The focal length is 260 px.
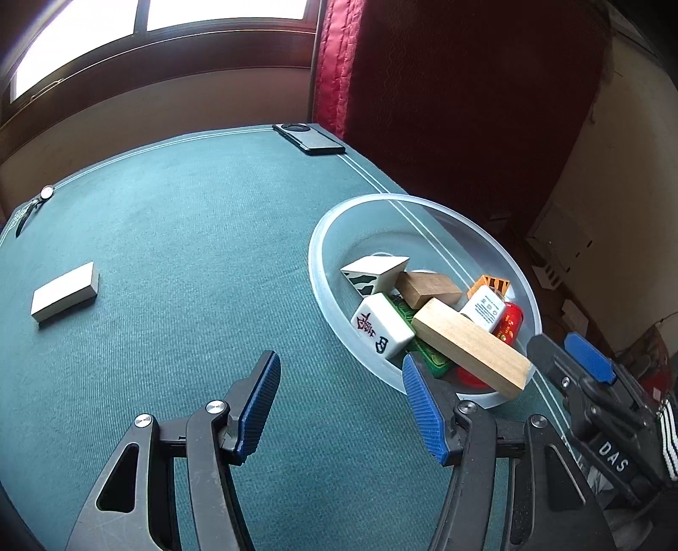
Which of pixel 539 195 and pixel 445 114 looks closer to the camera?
pixel 445 114

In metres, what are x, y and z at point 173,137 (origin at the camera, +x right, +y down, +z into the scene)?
(-0.325, -0.292, 0.371)

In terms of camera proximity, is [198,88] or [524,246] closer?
[198,88]

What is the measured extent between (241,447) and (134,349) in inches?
5.66

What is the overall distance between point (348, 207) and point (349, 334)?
0.438ft

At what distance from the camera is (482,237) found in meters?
0.269

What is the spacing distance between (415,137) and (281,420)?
610 mm

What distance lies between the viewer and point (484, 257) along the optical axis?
27.3 centimetres

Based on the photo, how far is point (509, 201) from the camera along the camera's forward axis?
100.3cm

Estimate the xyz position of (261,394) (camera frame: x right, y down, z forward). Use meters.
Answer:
(-0.029, 0.040, 0.088)

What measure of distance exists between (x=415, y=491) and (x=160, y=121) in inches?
31.05

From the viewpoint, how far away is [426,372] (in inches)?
3.84

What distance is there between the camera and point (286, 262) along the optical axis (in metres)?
0.222

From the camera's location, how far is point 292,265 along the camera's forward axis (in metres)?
0.222

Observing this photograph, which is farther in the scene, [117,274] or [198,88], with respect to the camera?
[198,88]

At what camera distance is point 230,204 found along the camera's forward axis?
26.0 centimetres

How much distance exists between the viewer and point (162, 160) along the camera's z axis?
0.310 metres
